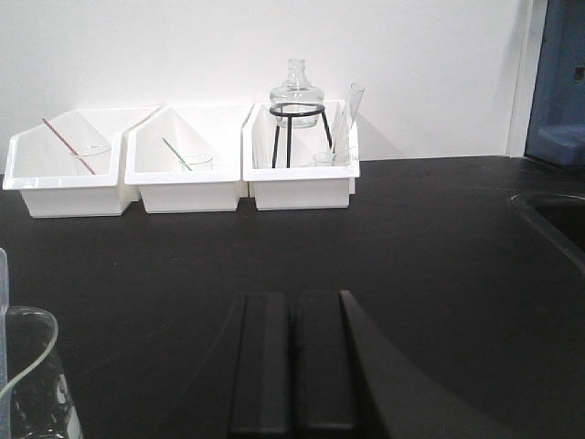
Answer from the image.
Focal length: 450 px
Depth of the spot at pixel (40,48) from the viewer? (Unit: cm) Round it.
72 centimeters

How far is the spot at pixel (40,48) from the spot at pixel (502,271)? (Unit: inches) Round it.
29 inches

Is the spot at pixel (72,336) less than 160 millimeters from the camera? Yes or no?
no

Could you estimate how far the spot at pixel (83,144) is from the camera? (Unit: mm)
729 millimeters

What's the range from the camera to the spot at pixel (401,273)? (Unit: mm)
453 millimeters

